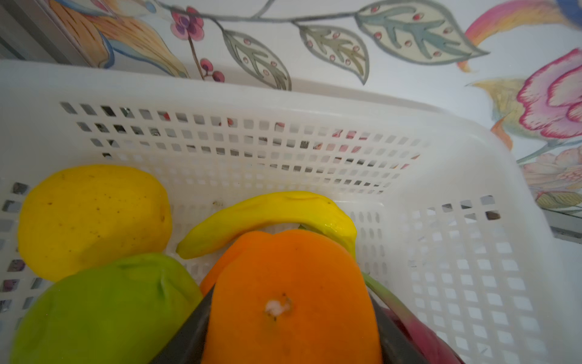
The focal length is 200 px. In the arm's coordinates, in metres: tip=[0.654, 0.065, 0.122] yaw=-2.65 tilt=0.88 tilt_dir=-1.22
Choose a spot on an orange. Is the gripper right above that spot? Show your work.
Orange: at (290, 296)
Going straight down, the gripper lands at: (288, 292)
Offset right in the image ≈ -0.006 m
Offset up in the image ≈ 0.002 m
Image right, in the arm's axes = (cos(yaw), sin(yaw)) = (cos(-2.65), sin(-2.65)) = (-0.882, -0.472)
Image up, in the arm's axes = (-sin(yaw), cos(yaw)) = (0.472, -0.882)
Move = offset right × image right + offset up × image up = -0.006 × (-0.882, -0.472) + 0.002 × (0.472, -0.882) = (0.006, 0.001) m
Goal = tip + move = (0.654, 0.065) + (0.006, 0.001) = (0.660, 0.066) m
Distance to move = √(0.006² + 0.001²) = 0.006 m
Lined up (within 0.02 m)? 0.006 < 0.02, so yes
